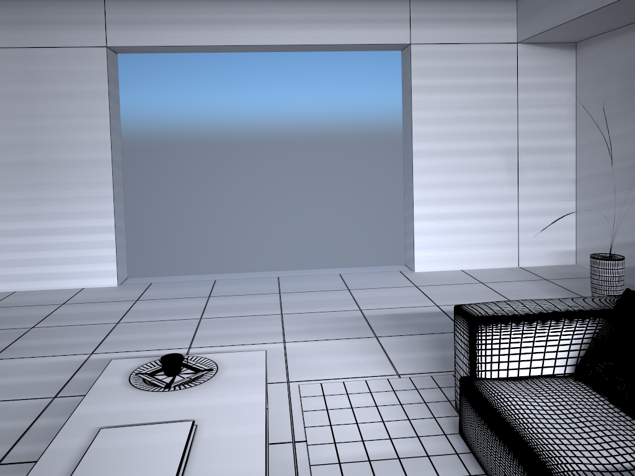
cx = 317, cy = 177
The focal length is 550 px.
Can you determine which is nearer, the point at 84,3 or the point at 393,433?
the point at 393,433

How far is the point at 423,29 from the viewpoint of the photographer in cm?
526

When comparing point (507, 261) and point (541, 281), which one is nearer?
point (541, 281)

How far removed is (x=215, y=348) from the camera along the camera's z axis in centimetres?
346

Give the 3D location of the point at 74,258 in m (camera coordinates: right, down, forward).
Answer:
(-2.25, 0.76, 5.07)

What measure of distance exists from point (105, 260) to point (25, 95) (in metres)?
1.66

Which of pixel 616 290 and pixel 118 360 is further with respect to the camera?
pixel 616 290

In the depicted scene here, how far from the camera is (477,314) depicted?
226 centimetres

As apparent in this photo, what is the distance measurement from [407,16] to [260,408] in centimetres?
425

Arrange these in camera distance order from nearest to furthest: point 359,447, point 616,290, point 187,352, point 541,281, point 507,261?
point 359,447 < point 187,352 < point 616,290 < point 541,281 < point 507,261

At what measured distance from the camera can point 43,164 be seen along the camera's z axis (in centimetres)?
500

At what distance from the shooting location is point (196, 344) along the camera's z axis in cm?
353

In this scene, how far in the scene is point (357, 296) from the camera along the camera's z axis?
4.56 meters

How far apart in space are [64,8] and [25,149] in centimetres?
132

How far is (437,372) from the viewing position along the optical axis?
9.86 feet

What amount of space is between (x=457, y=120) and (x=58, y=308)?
3.94 meters

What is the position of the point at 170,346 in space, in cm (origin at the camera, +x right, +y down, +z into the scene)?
(-95, 109, 351)

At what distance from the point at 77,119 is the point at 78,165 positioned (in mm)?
415

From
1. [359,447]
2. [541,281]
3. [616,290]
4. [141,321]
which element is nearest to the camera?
[359,447]

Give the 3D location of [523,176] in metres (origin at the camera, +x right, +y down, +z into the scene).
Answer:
(2.04, 0.00, 5.43)

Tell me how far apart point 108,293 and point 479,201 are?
359 cm

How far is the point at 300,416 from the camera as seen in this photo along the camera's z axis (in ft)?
8.38

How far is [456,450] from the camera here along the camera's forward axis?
2.24 m
